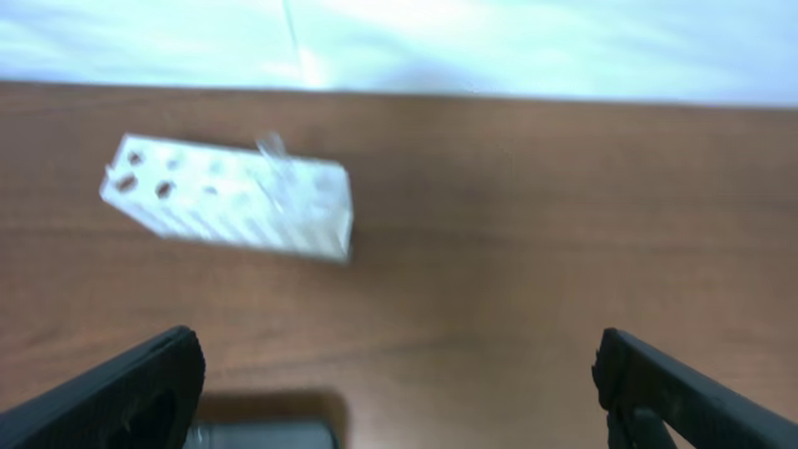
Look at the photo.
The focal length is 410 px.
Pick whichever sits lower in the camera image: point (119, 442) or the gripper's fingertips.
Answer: point (119, 442)
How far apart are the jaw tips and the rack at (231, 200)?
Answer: 25.2 centimeters
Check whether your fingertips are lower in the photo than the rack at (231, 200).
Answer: yes
